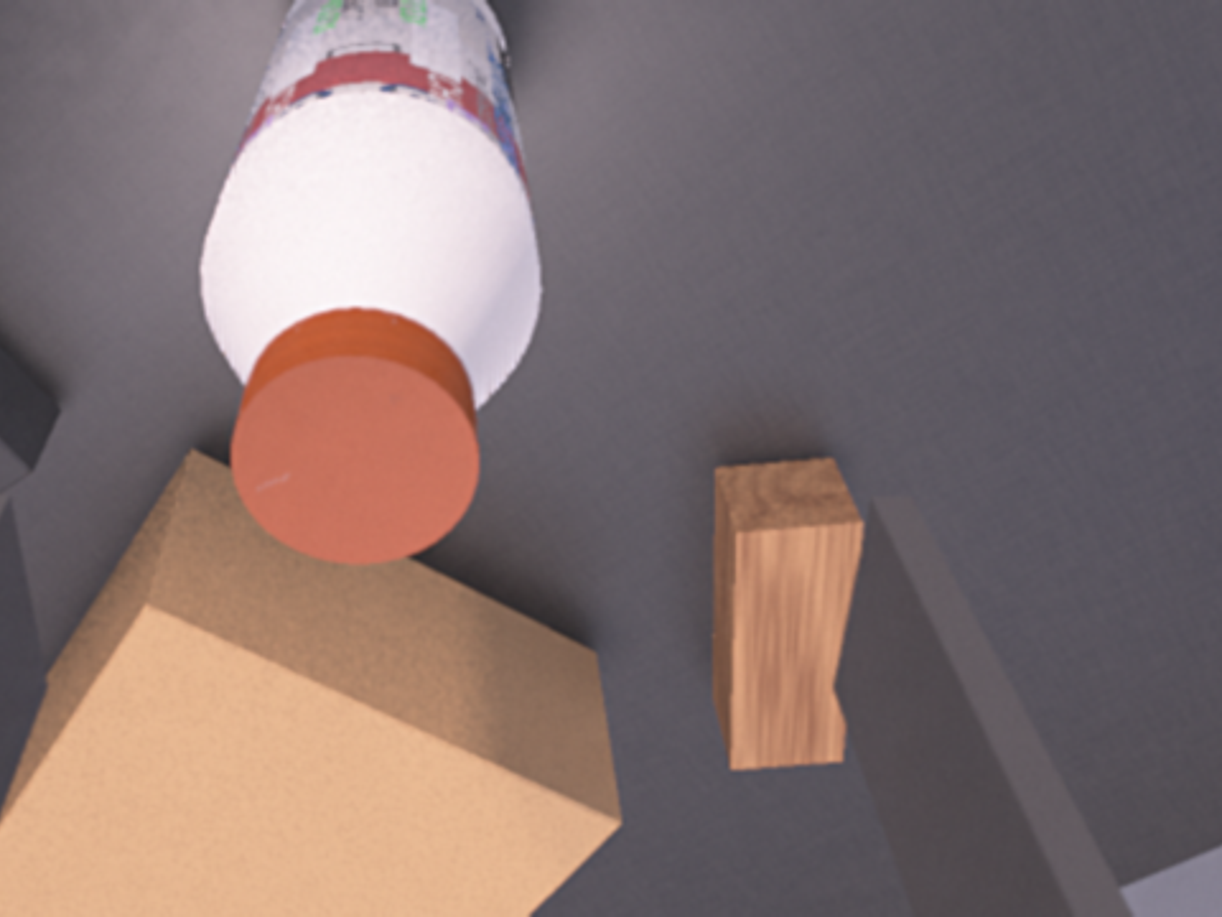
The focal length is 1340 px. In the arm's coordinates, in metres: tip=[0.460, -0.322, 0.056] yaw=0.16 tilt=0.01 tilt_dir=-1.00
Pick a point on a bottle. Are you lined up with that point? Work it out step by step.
Bottle: pixel (372, 271)
Spot straight below the gripper: (440, 399)
Offset right in the picture ≈ -0.009 m
Offset up in the picture ≈ 0.006 m
Picture right, in the arm's axes = (cos(yaw), sin(yaw)) = (cos(0.16), sin(0.16)) = (0.987, 0.159)
Picture up, in the arm's axes = (-sin(yaw), cos(yaw)) = (-0.159, 0.987)
Move = offset right × picture right + offset up × picture up = -0.009 × (0.987, 0.159) + 0.006 × (-0.159, 0.987) = (-0.010, 0.004) m
Target = tip + move = (0.460, -0.322) + (-0.010, 0.004) = (0.450, -0.318) m
Length of the move = √((-0.010)² + 0.004²) = 0.011 m
Lined up (within 0.02 m)? 0.011 < 0.02, so yes
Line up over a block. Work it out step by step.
Block: pixel (780, 610)
Spot straight below the gripper: (440, 399)
Offset right in the picture ≈ 0.087 m
Offset up in the picture ≈ -0.137 m
Picture right, in the arm's axes = (cos(yaw), sin(yaw)) = (cos(0.16), sin(0.16)) = (0.987, 0.159)
Picture up, in the arm's axes = (-sin(yaw), cos(yaw)) = (-0.159, 0.987)
Move = offset right × picture right + offset up × picture up = 0.087 × (0.987, 0.159) + (-0.137) × (-0.159, 0.987) = (0.108, -0.121) m
Target = tip + move = (0.460, -0.322) + (0.108, -0.121) = (0.568, -0.443) m
Length of the move = √(0.108² + (-0.121)²) = 0.162 m
Lined up already (within 0.02 m)? 0.162 ≥ 0.02, so no
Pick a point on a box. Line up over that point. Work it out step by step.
Box: pixel (299, 739)
Spot straight below the gripper: (440, 399)
Offset right in the picture ≈ -0.033 m
Offset up in the picture ≈ -0.147 m
Picture right, in the arm's axes = (cos(yaw), sin(yaw)) = (cos(0.16), sin(0.16)) = (0.987, 0.159)
Picture up, in the arm's axes = (-sin(yaw), cos(yaw)) = (-0.159, 0.987)
Move = offset right × picture right + offset up × picture up = -0.033 × (0.987, 0.159) + (-0.147) × (-0.159, 0.987) = (-0.009, -0.150) m
Target = tip + move = (0.460, -0.322) + (-0.009, -0.150) = (0.451, -0.472) m
Length of the move = √((-0.009)² + (-0.150)²) = 0.150 m
Lined up already (within 0.02 m)? 0.150 ≥ 0.02, so no
